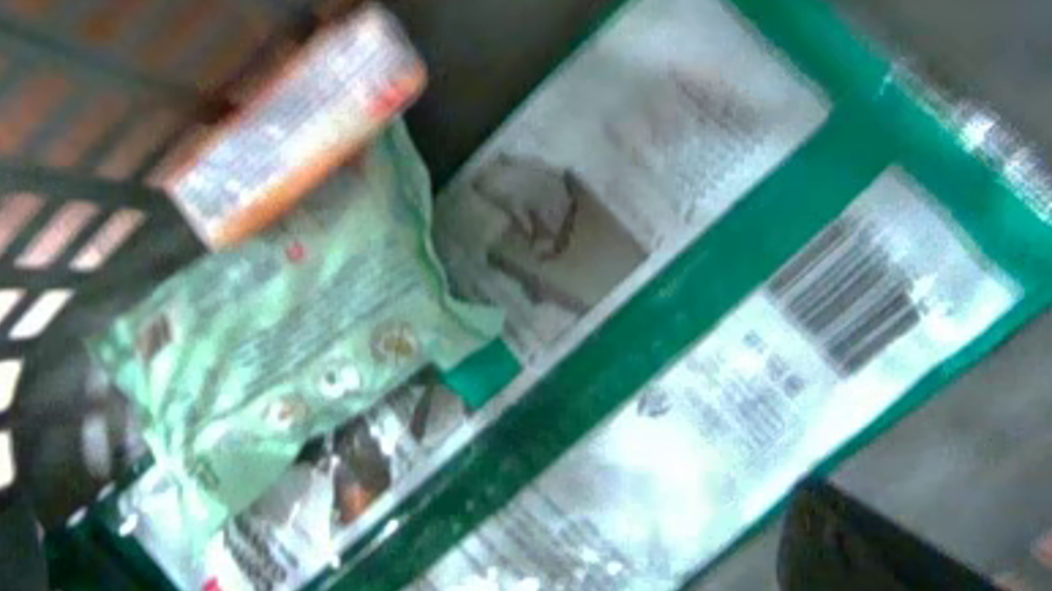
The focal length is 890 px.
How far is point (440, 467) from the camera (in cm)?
26.0
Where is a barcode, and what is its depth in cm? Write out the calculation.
Location: (840, 287)
Edges: (807, 249), (891, 342)
Apparent span = sqrt((891 - 807)**2 + (342 - 249)**2) = 125 px
Real span ~ 3.3 cm
Depth = focal length * real span / apparent span = 890 * 3.3 / 125 = 23.5 cm
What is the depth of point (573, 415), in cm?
25.2
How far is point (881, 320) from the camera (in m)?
0.239
